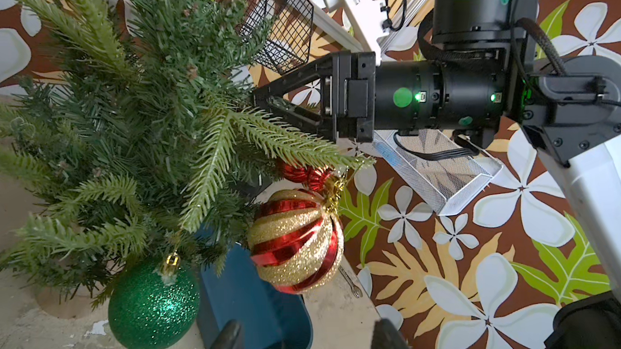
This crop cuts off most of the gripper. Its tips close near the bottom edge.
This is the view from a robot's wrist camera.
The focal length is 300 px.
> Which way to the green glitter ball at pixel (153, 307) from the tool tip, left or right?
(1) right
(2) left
2
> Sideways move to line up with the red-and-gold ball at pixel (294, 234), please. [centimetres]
1.1 centimeters to the left
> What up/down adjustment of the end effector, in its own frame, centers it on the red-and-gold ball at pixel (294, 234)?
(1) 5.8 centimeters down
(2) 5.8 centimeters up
1
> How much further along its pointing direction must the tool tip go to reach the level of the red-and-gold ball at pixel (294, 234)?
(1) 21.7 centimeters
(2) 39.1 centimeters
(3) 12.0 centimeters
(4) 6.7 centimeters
3
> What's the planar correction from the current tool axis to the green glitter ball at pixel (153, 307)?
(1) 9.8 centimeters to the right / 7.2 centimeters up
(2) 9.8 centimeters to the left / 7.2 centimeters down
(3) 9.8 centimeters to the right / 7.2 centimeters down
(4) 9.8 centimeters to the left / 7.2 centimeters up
2
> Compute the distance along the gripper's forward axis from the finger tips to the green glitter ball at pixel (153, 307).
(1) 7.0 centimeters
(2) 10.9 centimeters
1
